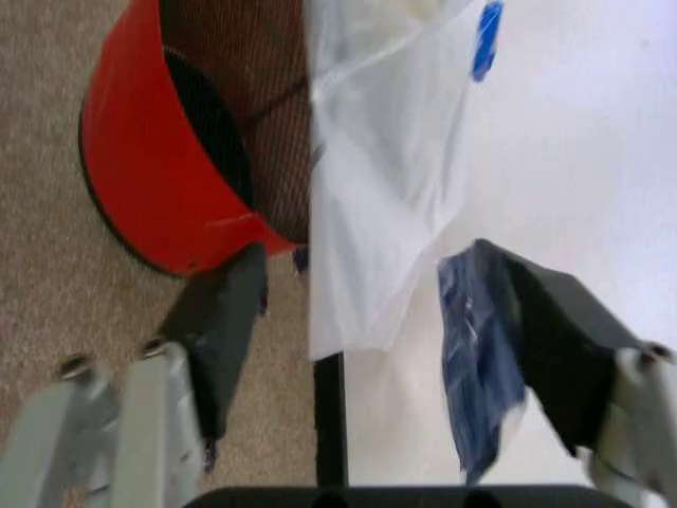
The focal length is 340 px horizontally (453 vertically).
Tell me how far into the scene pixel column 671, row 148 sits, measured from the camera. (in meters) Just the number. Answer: 0.31
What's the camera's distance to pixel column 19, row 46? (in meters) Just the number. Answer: 0.29
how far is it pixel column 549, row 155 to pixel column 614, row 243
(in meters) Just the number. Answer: 0.09
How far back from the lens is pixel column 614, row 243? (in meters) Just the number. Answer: 0.32
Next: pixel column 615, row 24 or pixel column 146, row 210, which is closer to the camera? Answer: pixel column 146, row 210
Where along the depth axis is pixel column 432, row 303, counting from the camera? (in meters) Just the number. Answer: 0.42
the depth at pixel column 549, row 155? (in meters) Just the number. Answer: 0.37
